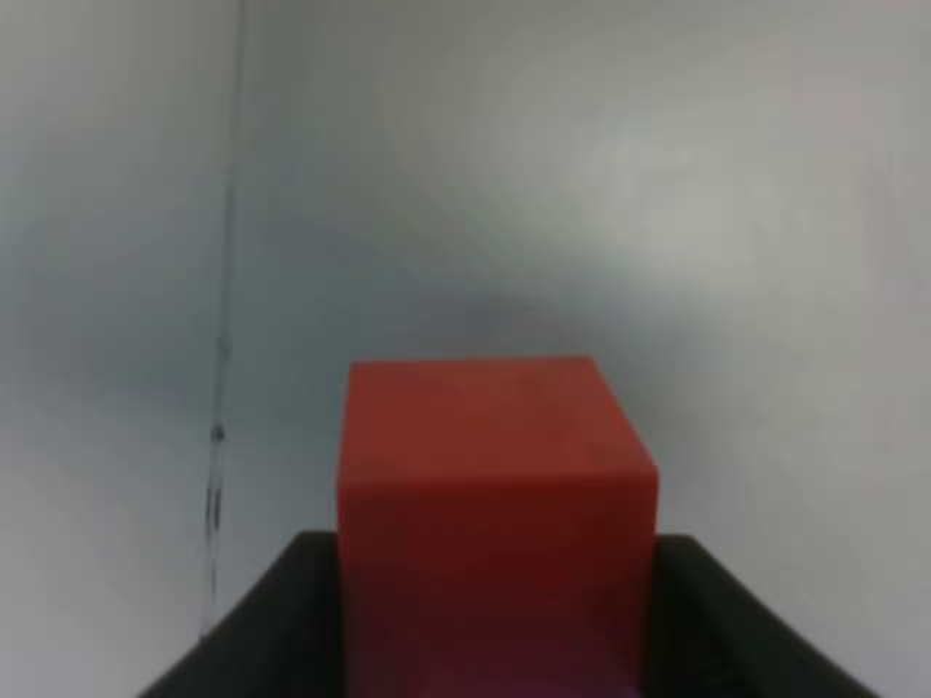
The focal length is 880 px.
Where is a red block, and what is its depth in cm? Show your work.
Position in the image: (499, 486)
Endpoints: (339, 527), (653, 527)
Size in the image = 653 - 339 = 314 px
True size ≈ 3.9 cm
Depth = focal length · true size / size in the image = 880 · 3.9 / 314 = 10.9 cm
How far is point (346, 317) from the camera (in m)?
0.186
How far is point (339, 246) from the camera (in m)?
0.183
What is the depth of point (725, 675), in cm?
9.1
